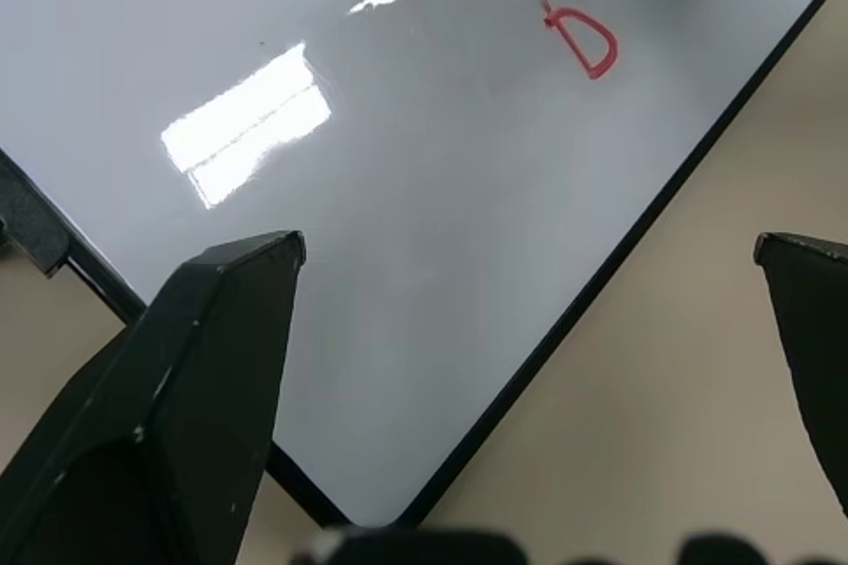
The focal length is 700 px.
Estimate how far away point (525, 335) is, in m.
0.157
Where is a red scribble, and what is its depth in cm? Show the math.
Position in the image: (556, 16)
Edges: (560, 7), (610, 66)
Size in the image = sqrt((610 - 560)**2 + (66 - 7)**2) = 77 px
Physical size ~ 2.1 cm
Depth = focal length * physical size / size in the image = 700 * 2.1 / 77 = 19.1 cm
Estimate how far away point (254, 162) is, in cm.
13.4
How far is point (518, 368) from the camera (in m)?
0.154
